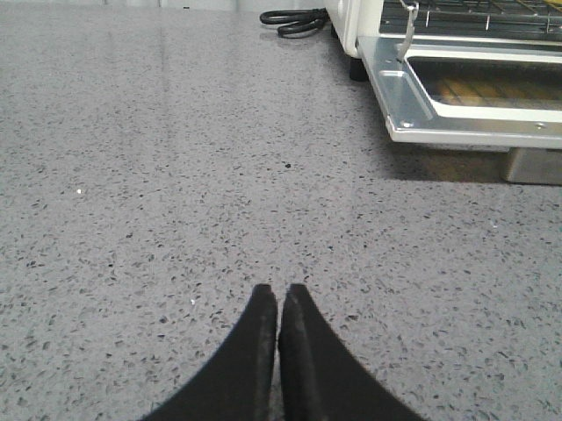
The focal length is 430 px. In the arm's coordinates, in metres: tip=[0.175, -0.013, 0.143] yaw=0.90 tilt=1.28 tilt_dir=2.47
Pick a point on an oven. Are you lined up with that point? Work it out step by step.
Oven: pixel (496, 61)
Going straight down, the gripper lands at: (272, 398)
Offset right in the picture ≈ 0.168 m
Offset up in the picture ≈ 0.257 m
Picture right, in the arm's axes = (cos(yaw), sin(yaw)) = (cos(0.90), sin(0.90)) = (0.622, 0.783)
Picture up, in the arm's axes = (-sin(yaw), cos(yaw)) = (-0.783, 0.622)
Move = offset right × picture right + offset up × picture up = 0.168 × (0.622, 0.783) + 0.257 × (-0.783, 0.622) = (-0.097, 0.291) m
New position = tip + move = (0.175, -0.013) + (-0.097, 0.291) = (0.078, 0.278) m
Length of the move = √((-0.097)² + 0.291²) = 0.307 m
Lined up (within 0.02 m)? 0.307 ≥ 0.02, so no
